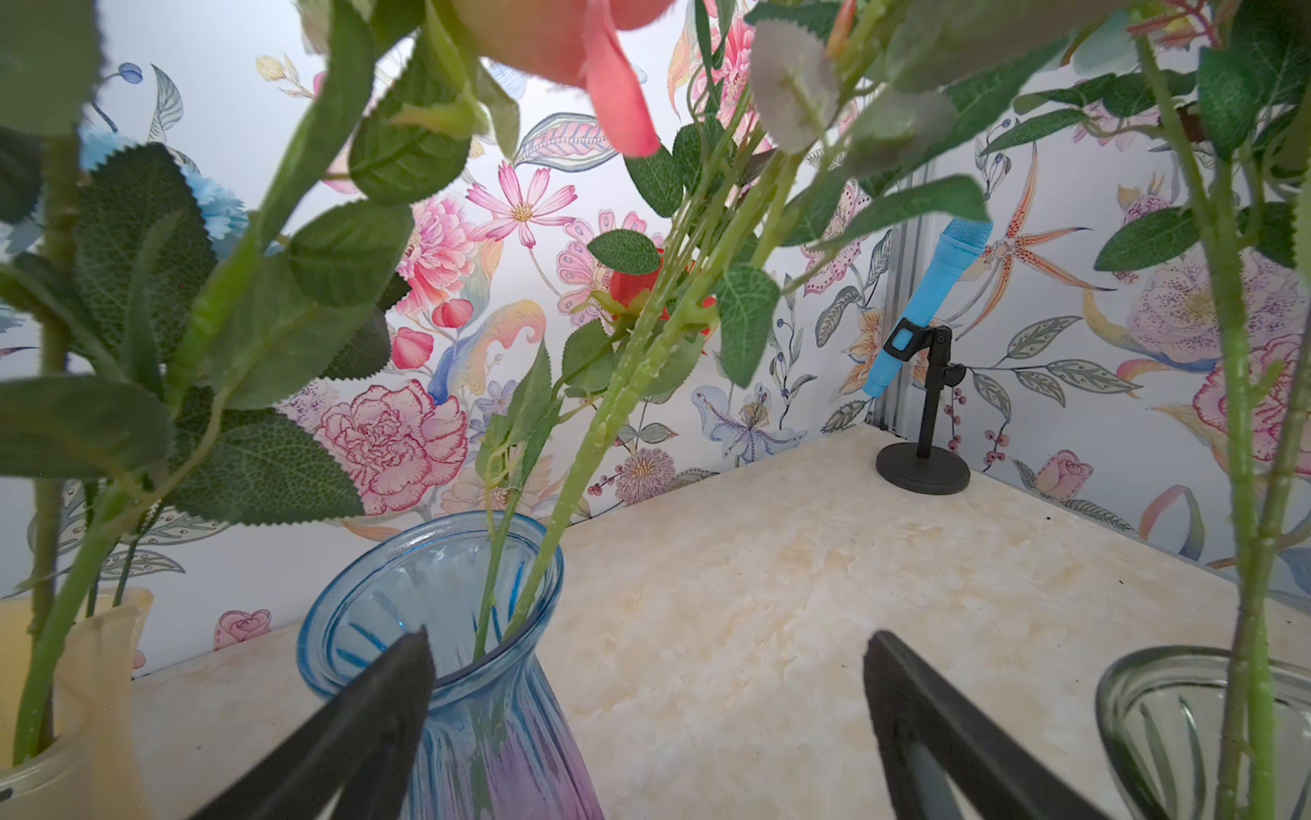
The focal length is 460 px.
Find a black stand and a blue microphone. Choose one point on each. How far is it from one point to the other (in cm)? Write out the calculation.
Black stand: pixel (922, 468), depth: about 62.0 cm
Blue microphone: pixel (963, 243), depth: about 52.1 cm
Gap across the image: about 25.3 cm
Depth gap = 62.0 - 52.1 = 9.9 cm
Distance = sqrt(gap across the image^2 + depth gap^2) = sqrt(25.3^2 + 9.9^2) = 27.2 cm
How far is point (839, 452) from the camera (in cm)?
69.6
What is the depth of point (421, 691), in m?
0.093
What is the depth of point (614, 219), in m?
0.513
